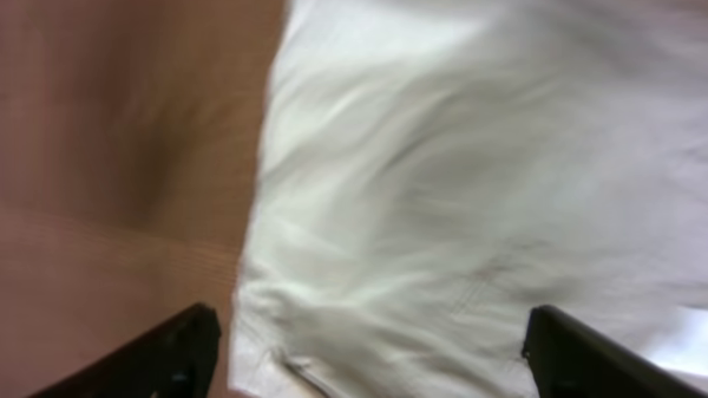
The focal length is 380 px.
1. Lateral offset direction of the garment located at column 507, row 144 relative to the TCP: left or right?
right
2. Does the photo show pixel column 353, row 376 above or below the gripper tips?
below
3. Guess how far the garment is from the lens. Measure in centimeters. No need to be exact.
22
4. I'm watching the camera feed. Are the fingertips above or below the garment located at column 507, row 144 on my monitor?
below
